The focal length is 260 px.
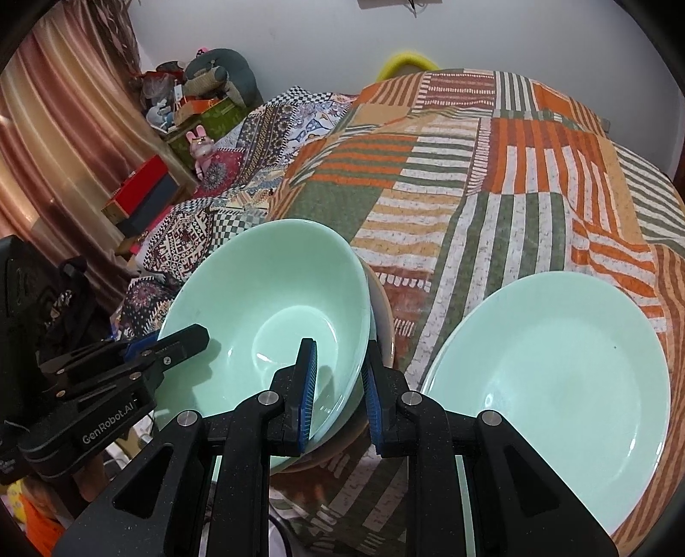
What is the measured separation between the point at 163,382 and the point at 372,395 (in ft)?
0.45

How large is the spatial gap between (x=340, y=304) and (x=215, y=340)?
0.306 feet

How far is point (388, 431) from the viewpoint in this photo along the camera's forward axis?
0.222 ft

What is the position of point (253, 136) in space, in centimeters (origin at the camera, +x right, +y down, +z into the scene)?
(-27.5, -50.1, 75.8)

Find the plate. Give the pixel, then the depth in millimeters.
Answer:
[552,386], 109 millimeters

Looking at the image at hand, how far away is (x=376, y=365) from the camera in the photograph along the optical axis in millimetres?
94

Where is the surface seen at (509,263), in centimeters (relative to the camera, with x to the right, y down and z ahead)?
(12.4, -1.6, 15.9)

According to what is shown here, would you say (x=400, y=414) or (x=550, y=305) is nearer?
(x=400, y=414)

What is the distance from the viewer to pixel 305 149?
0.55 meters

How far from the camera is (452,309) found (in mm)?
167

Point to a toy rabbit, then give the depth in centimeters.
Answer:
(200,150), 76.1 centimeters

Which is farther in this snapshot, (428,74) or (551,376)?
(428,74)

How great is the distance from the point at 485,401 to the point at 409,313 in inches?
3.18

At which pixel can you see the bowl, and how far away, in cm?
(274,309), 17.7 cm

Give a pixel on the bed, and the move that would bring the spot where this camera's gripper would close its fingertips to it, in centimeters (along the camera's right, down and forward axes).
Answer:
(492, 180), offset (15.4, -14.0, 8.4)

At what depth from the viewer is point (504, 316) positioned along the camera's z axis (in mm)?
134

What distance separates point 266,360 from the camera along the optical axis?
16.2 cm

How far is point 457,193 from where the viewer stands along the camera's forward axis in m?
0.23

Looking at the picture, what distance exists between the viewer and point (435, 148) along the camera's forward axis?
275 millimetres

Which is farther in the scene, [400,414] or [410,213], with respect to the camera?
[410,213]

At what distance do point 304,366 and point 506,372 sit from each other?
117mm
